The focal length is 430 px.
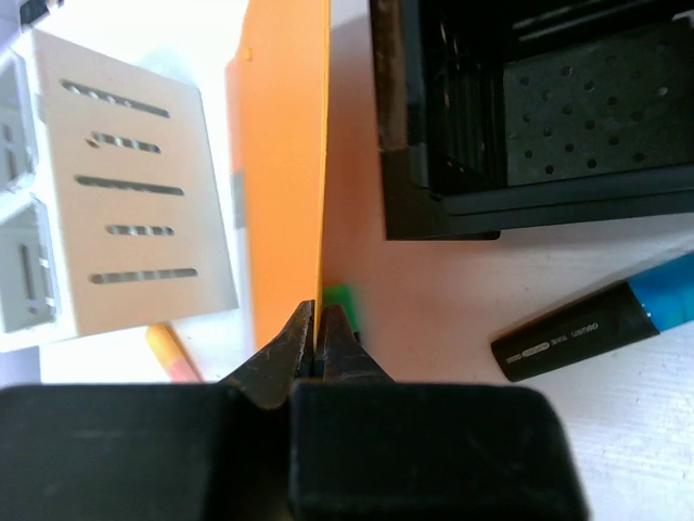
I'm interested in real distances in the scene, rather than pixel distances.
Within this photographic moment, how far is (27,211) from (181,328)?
0.534 feet

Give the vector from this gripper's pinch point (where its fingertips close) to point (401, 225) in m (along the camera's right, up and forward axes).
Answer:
(0.024, 0.028, -0.023)

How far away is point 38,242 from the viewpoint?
1.006ft

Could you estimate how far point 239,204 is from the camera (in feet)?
1.121

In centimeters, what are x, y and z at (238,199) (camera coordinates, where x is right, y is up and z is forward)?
(-8.1, 5.2, 34.2)

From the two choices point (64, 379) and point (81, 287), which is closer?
point (81, 287)

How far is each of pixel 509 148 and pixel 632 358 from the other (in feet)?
0.391

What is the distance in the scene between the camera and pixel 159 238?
0.981 feet

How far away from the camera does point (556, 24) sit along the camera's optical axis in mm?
179

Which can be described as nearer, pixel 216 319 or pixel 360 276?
pixel 360 276

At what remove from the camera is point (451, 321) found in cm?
25.1

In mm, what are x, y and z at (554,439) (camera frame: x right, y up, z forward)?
(16, -13, 31)

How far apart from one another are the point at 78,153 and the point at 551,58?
10.70 inches

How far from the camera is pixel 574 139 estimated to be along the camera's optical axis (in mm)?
200

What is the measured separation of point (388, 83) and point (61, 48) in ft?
0.821

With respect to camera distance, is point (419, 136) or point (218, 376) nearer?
point (419, 136)

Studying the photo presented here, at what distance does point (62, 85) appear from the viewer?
0.860 feet

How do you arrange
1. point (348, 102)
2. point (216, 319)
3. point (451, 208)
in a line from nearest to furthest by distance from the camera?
point (451, 208)
point (348, 102)
point (216, 319)

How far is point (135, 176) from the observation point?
292 mm

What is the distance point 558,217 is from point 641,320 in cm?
12.2

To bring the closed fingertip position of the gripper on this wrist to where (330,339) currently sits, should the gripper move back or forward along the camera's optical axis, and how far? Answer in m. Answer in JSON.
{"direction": "back", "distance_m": 0.044}

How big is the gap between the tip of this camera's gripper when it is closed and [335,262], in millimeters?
146

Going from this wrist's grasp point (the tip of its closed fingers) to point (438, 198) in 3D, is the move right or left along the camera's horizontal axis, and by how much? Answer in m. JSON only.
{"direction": "right", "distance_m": 0.033}

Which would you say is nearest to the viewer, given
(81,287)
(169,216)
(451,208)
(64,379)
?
(451,208)

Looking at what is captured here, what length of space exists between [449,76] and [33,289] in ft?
1.036

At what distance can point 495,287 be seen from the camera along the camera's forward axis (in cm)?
23.7

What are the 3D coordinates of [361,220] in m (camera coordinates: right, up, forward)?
(0.015, 0.029, 0.282)
